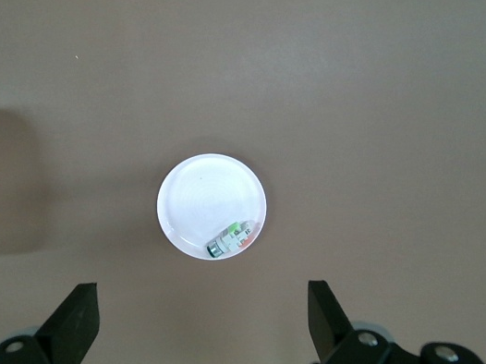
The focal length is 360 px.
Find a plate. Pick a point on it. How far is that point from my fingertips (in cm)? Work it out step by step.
Where the fingertips would meet: pixel (203, 288), depth ≈ 16.4 cm
Plate: pixel (211, 191), depth ≈ 61.6 cm
Forward = object depth − fingertip depth = 61.6 − 16.4 = 45.2 cm
Right of the fingertips ≈ -1.6 cm
Down from the fingertips ≈ -0.3 cm
Straight-line distance = √(forward² + right² + down²) = √(45.2² + (-1.6)² + (-0.3)²) = 45.2 cm
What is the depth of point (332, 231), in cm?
62.6
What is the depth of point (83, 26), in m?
0.582
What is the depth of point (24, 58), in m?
0.590
